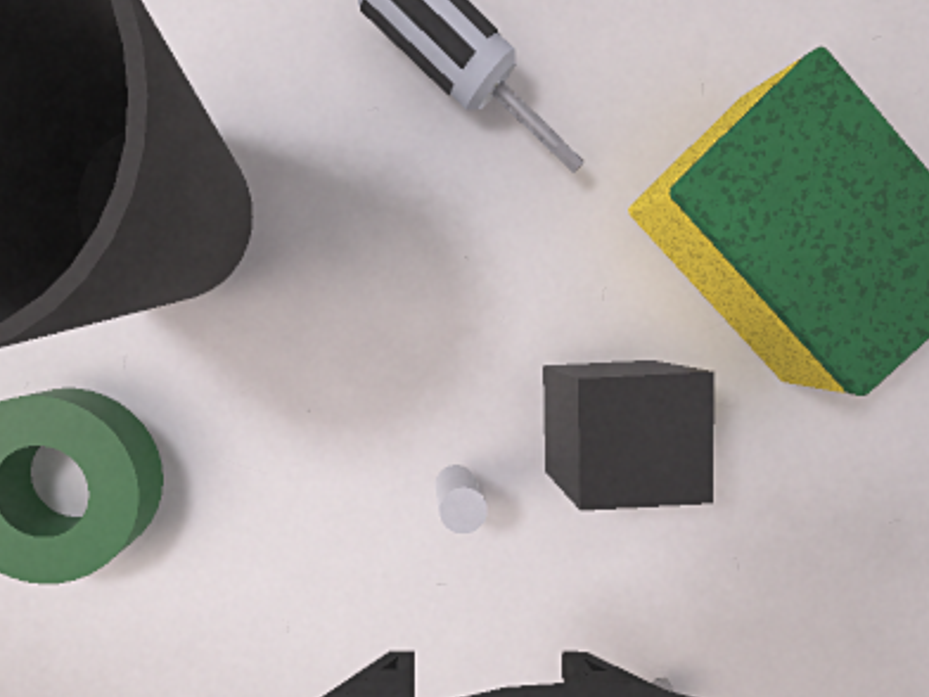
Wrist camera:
Check which is nearer my gripper tips — the roll of tape at pixel (13, 503) or the cap at pixel (460, 499).
cap
remaining gripper advance to the screwdriver at pixel (446, 36)? I need it in m. Number only.
0.08
Describe the move, relative to the hand, that would put the fingertips at the cube at pixel (629, 435). I need it in m. Number only. Positive means right and up and forward.
[0.05, 0.03, 0.06]
how much left or right till im lined up with the sponge at pixel (818, 231)
I need it in m. Number only. Positive means right.
0.10
Tell me whether the point at (861, 65) or the point at (873, 506) is closer to the end effector's fingertips.
point at (873, 506)
In a straight line, how far is the point at (821, 527) from the fingertips? I need it in m. Number only.
0.18
